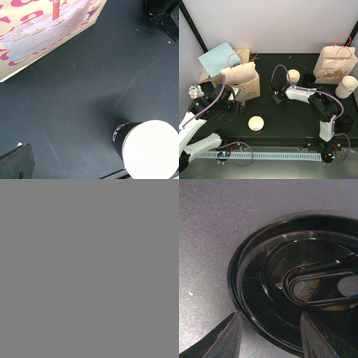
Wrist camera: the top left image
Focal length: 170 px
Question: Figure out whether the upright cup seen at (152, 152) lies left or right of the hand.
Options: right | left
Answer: right

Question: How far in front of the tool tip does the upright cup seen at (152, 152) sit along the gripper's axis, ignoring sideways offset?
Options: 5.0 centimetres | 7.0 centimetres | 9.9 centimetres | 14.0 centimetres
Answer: 9.9 centimetres

